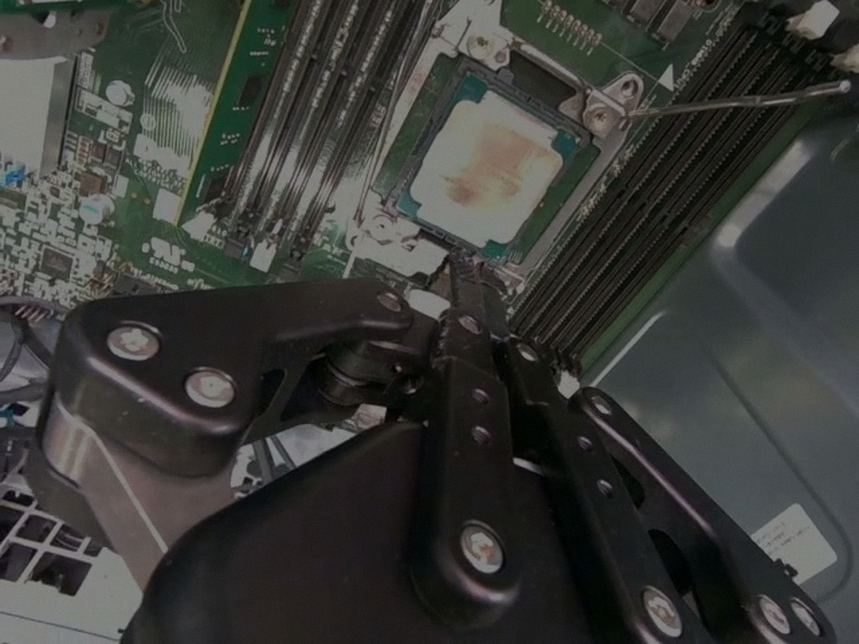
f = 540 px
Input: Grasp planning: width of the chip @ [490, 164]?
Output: I'd say 4.3 cm.
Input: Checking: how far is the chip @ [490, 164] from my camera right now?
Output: Maybe 18.3 cm.
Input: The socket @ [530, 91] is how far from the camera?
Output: The socket @ [530, 91] sits about 17.6 cm away.
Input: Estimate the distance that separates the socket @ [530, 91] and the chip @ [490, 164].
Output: Looks like 2.7 cm.
